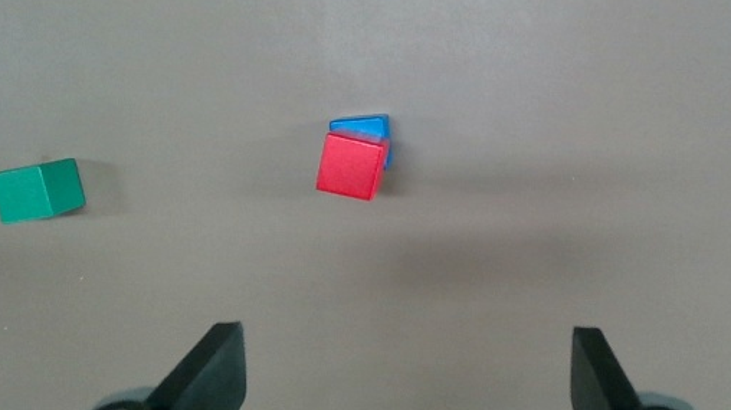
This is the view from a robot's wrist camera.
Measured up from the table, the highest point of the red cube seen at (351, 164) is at 9.8 cm.
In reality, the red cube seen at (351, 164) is 5.1 cm wide.
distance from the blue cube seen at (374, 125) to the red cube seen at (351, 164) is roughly 6.3 cm
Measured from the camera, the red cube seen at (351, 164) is 46.3 cm away.
